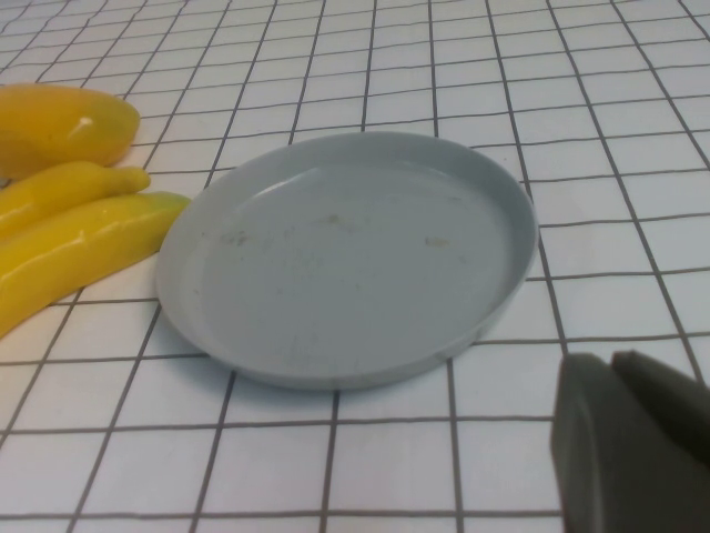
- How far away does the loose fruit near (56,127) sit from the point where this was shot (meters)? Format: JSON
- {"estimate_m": 0.413}
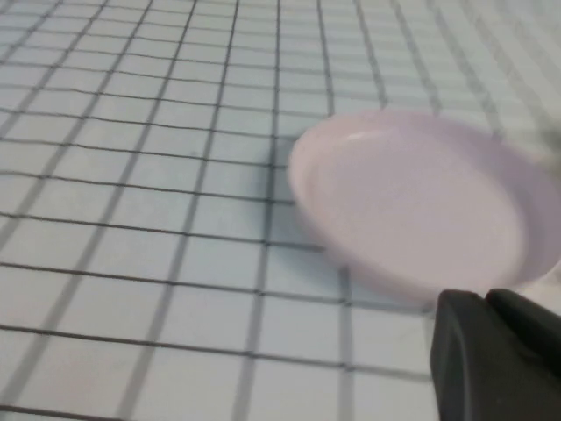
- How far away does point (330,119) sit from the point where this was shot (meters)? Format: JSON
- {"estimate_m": 0.403}
